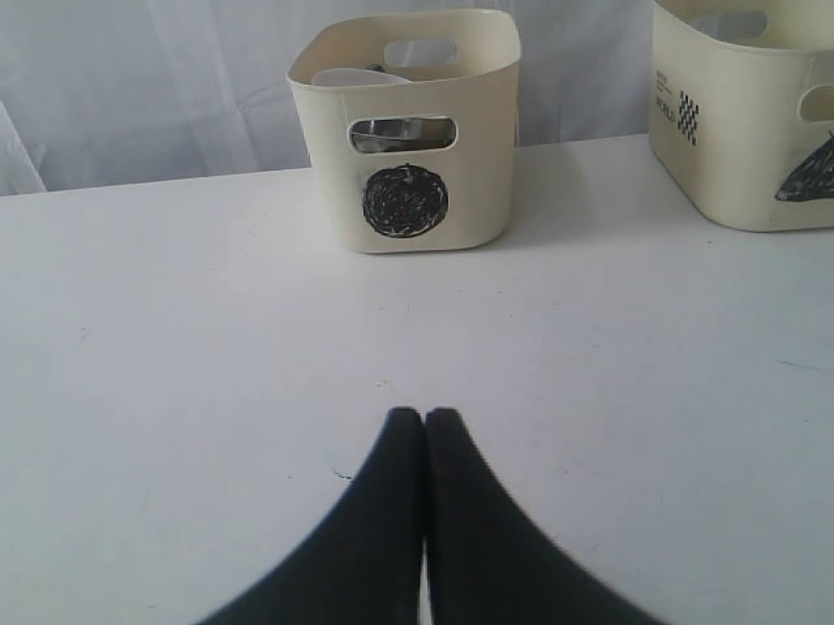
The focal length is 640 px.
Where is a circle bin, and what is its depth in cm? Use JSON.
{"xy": [417, 145], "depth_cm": 47.3}
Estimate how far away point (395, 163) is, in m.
0.47
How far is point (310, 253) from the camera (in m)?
0.55
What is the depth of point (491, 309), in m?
0.45
